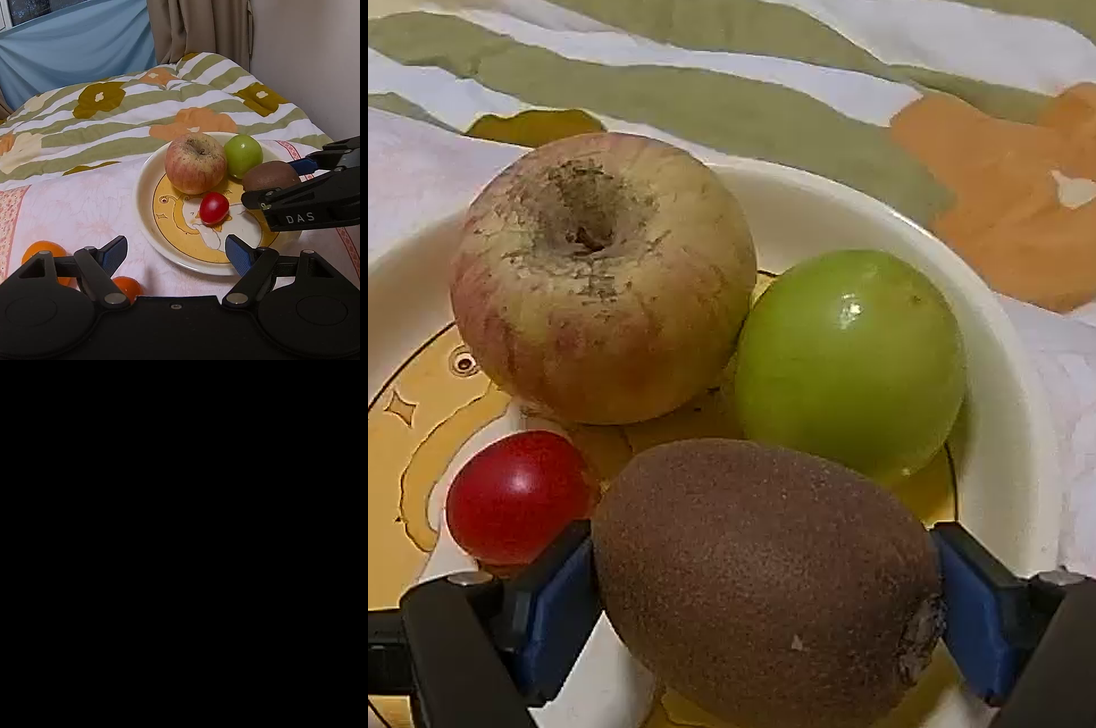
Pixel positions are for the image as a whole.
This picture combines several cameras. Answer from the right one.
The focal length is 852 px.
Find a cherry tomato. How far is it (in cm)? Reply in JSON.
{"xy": [517, 497], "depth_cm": 18.0}
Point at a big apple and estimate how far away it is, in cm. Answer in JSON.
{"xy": [602, 277], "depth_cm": 17.7}
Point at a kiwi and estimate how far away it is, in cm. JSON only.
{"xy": [770, 589], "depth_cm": 11.3}
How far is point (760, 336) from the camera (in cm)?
18.8
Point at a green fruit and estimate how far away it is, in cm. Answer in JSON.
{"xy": [849, 361], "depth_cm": 17.5}
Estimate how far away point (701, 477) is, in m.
0.127
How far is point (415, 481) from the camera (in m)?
0.210
